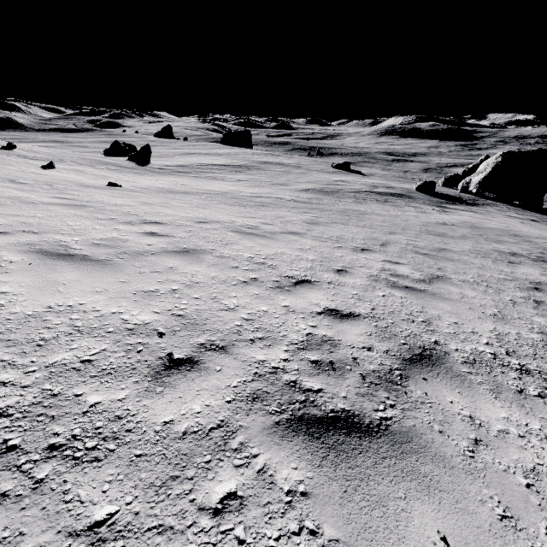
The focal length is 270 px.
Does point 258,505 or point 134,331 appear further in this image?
point 134,331

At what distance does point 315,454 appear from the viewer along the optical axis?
1846 mm

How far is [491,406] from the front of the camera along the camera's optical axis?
8.89 ft

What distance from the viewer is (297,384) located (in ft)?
8.04

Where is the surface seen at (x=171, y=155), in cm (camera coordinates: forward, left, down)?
(5034, 1880, -2179)

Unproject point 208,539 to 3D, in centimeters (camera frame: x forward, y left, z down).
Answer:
(132, 32, 129)

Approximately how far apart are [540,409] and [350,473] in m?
2.46

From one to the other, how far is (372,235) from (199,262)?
25.1 ft

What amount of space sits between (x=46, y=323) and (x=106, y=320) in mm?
461

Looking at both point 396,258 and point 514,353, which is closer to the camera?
point 514,353

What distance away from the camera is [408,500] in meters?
1.70

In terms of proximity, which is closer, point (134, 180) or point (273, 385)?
point (273, 385)

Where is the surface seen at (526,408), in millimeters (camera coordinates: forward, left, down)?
(2787, -2574, 1372)

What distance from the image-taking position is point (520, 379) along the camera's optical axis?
10.6ft

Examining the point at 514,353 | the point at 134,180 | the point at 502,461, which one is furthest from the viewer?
the point at 134,180

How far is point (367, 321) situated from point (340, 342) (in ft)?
2.73

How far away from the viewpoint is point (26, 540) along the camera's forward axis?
1186 millimetres

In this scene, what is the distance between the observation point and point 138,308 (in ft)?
9.99

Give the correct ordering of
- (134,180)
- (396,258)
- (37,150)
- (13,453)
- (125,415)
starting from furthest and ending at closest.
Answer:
(37,150), (134,180), (396,258), (125,415), (13,453)

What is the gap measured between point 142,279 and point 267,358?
2147 millimetres

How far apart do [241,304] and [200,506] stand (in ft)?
7.73

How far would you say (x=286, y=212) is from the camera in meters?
12.8

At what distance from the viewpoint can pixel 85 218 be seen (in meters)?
5.98
